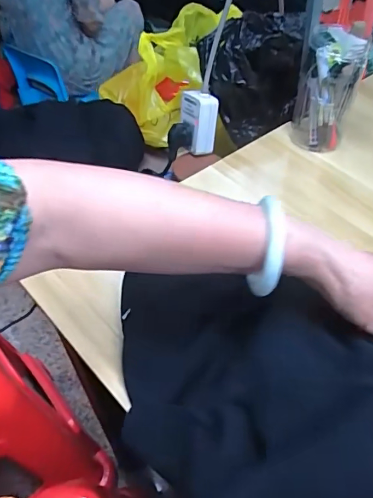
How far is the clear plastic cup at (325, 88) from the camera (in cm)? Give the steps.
Edges: (342, 26), (314, 151)
Actual size ≈ 18.7 cm
Size in the image = √((342 - 314)² + (151 - 26)²) = 128 px
Focal length ≈ 420 px
Depth = focal length × actual size / size in the image = 420 × 18.7 / 128 = 61.4 cm
